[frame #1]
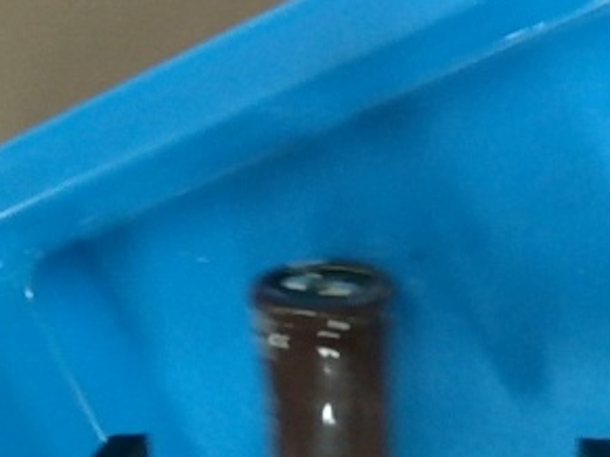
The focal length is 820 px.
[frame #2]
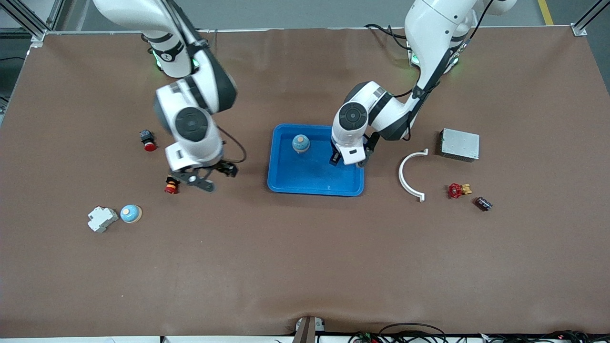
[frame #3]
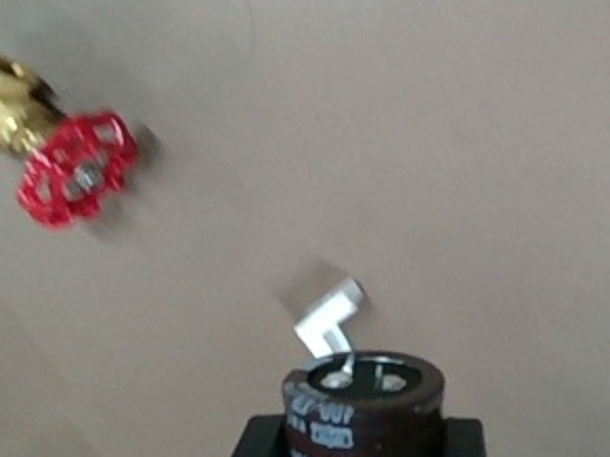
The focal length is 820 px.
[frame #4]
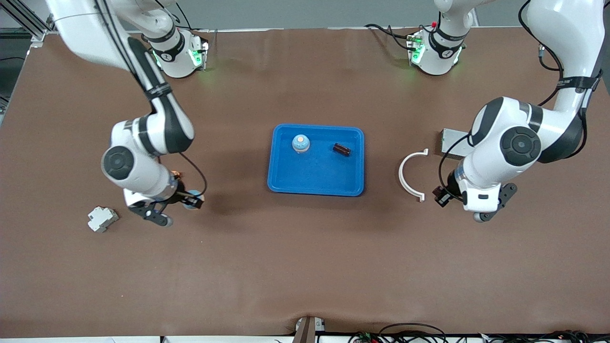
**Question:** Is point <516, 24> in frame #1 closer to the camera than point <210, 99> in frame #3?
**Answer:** yes

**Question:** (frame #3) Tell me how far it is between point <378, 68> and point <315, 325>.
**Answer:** 108mm

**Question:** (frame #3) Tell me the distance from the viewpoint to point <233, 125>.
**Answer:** 346mm

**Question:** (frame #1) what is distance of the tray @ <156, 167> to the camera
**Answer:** 159mm

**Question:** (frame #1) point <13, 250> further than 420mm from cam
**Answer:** no

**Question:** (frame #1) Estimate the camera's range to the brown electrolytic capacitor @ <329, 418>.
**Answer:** 163mm

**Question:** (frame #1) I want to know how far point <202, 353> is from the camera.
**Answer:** 196mm

